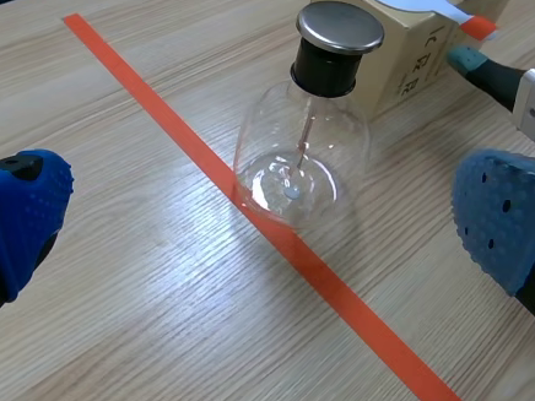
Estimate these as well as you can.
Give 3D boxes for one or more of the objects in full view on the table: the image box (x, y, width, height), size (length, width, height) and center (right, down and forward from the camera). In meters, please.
glass carafe: [234, 2, 150, 227], [0.084, 0.058, 0.153], [0.025, -0.045, 0.320] m

